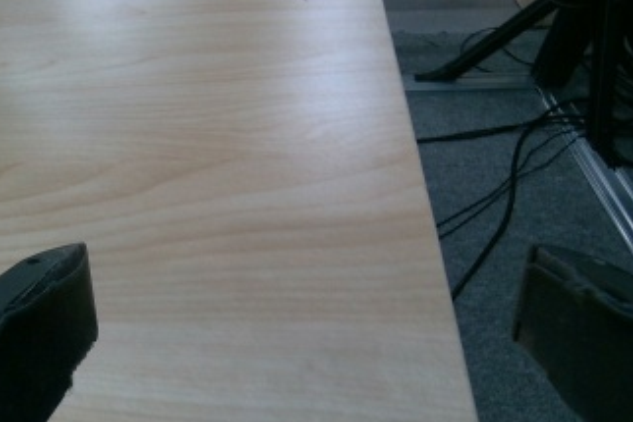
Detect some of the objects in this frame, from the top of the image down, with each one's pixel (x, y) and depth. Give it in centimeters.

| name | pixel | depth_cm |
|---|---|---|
| black cable | [529, 130] | 106.8 |
| black cable | [459, 136] | 107.5 |
| black cable | [472, 211] | 93.3 |

